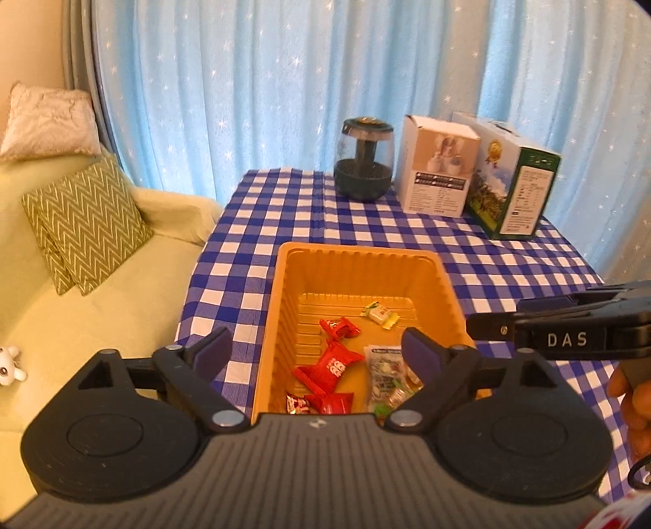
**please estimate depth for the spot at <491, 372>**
79 mm

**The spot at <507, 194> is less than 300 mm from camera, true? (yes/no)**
no

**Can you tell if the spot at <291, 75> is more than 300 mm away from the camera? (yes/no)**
yes

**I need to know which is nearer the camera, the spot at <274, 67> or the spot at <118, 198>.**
the spot at <274, 67>

